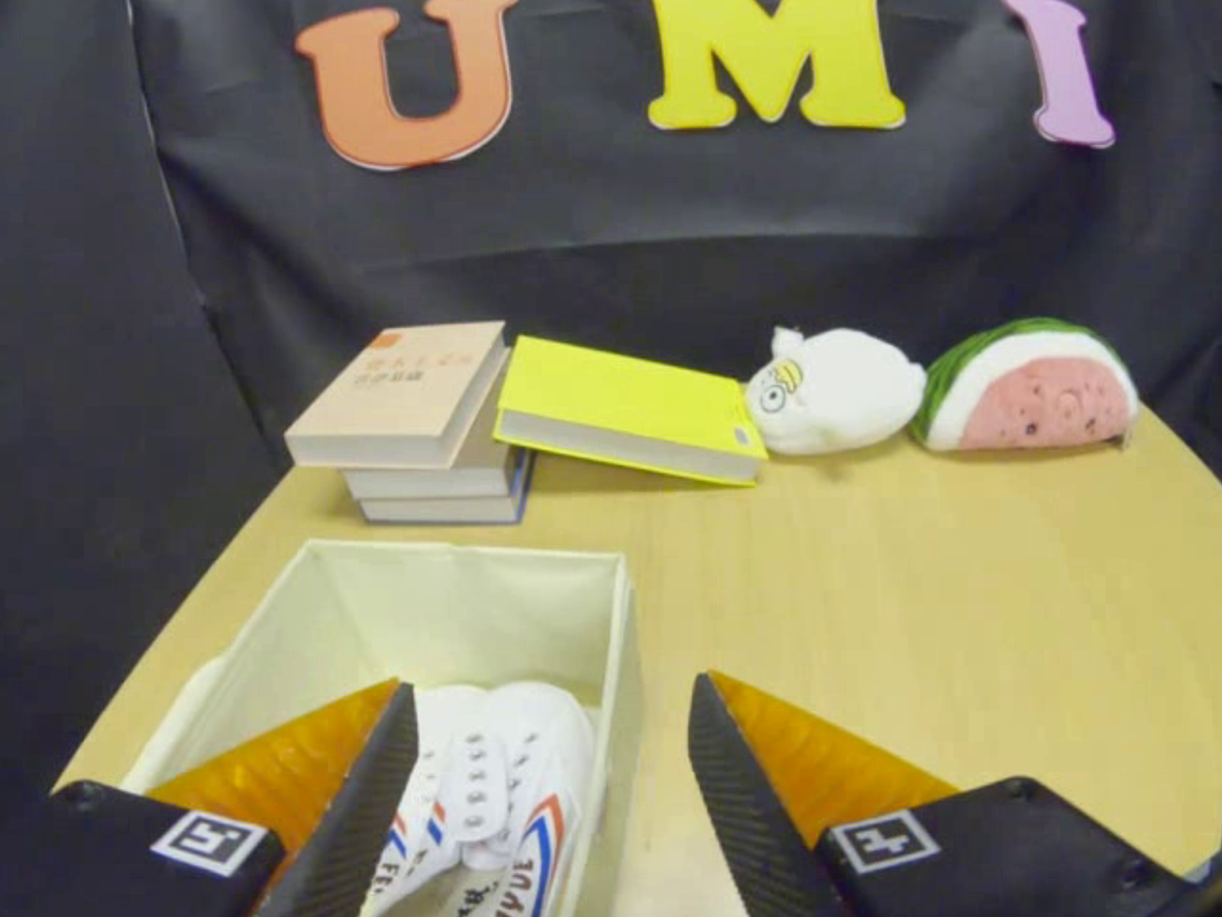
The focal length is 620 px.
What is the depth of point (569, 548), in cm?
54.4
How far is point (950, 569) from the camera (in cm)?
42.8
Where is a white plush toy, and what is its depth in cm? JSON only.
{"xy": [837, 389], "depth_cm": 56.7}
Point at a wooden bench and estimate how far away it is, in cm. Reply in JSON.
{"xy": [961, 631], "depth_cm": 36.8}
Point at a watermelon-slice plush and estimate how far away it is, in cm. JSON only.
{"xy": [1032, 389], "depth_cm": 49.8}
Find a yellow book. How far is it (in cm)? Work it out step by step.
Pixel: (637, 412)
Edge pixels: (502, 388), (760, 441)
Size in pixels = sqrt((760 - 502)^2 + (441 - 388)^2) = 263 px
True size: about 26.0 cm
Depth = focal length * true size / size in pixels = 620 * 26.0 / 263 = 61.3 cm
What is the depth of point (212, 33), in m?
0.62
